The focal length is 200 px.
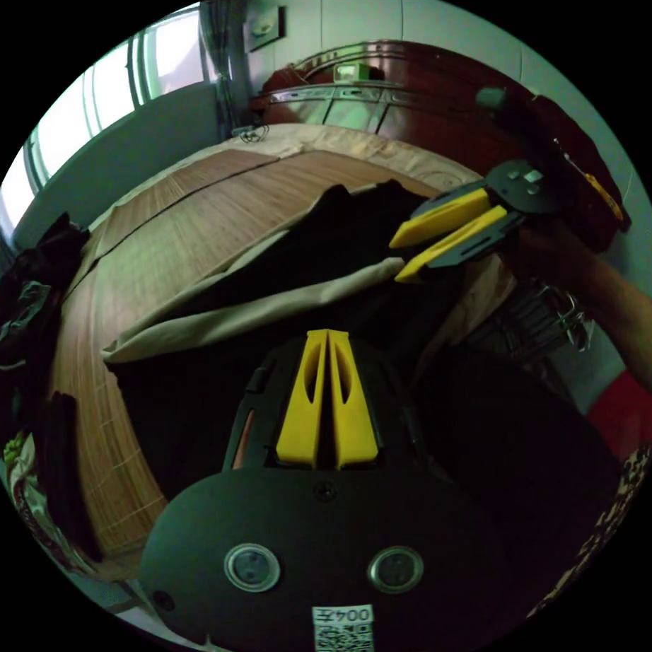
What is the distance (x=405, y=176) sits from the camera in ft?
2.08

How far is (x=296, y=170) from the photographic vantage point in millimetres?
652

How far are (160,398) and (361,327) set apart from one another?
12.24 inches

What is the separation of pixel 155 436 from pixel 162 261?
431 mm

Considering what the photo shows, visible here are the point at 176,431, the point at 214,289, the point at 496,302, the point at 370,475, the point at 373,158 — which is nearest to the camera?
the point at 370,475

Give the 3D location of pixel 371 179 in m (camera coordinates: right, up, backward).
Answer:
(0.161, 0.518, -0.593)

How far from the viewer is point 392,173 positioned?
63.9 centimetres

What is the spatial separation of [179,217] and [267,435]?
76.8cm

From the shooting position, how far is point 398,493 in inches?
1.66

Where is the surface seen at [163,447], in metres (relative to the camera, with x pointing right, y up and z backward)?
(-0.224, -0.164, -0.186)

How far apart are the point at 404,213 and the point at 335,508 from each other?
0.49m

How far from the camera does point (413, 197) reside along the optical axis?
0.40m

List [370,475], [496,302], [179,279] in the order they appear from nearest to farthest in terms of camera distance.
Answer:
[370,475] < [179,279] < [496,302]

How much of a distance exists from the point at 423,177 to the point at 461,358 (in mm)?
733

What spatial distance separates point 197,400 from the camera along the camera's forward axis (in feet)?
0.73

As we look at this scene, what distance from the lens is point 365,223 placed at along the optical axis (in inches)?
14.73

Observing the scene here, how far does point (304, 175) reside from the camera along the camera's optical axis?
2.029ft

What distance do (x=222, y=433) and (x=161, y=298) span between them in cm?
32.5

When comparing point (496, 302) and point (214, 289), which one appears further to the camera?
point (496, 302)

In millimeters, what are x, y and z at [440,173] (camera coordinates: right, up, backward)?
(449, 607, -581)

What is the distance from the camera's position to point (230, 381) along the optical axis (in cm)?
24.0

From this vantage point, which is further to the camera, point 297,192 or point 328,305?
point 297,192

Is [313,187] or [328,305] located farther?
[313,187]
